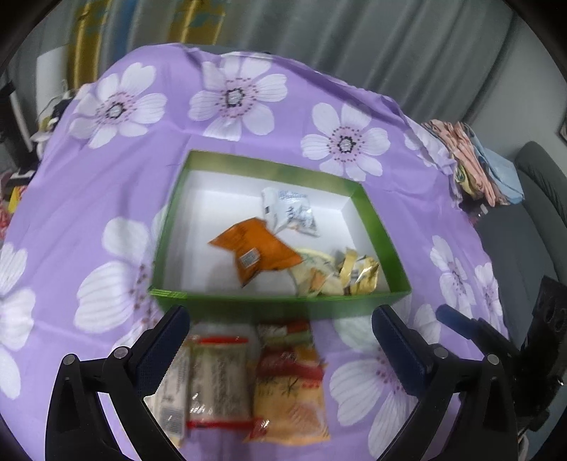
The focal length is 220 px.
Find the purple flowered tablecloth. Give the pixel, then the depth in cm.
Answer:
(248,117), 44.0 cm

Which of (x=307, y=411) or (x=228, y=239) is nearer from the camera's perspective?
(x=307, y=411)

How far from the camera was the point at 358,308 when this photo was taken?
224mm

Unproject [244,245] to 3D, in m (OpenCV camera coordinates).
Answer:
(-0.038, 0.004, 0.218)

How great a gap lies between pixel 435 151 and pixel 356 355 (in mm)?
634

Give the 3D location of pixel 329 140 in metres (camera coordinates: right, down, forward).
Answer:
(0.120, -0.254, 0.498)

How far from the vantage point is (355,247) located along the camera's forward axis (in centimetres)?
33.9

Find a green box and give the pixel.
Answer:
[170,227]

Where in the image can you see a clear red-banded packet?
[220, 383]

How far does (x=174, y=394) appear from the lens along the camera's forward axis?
130 mm

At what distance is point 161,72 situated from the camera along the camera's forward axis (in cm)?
32.3

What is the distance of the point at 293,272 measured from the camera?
0.796 feet

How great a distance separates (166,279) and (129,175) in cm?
20.9

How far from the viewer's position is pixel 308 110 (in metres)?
0.452

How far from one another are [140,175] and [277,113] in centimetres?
33.4

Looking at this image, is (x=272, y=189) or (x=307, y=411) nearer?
(x=307, y=411)

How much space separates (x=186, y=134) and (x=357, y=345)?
1.625 ft

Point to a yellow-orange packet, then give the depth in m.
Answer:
(291,390), 0.159 m

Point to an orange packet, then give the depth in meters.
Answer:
(255, 252), 0.215 meters

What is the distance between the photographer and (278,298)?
168mm

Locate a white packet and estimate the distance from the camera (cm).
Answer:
(291, 211), 28.7 cm

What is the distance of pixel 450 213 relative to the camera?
615mm

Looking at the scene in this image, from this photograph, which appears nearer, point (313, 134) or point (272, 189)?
point (272, 189)
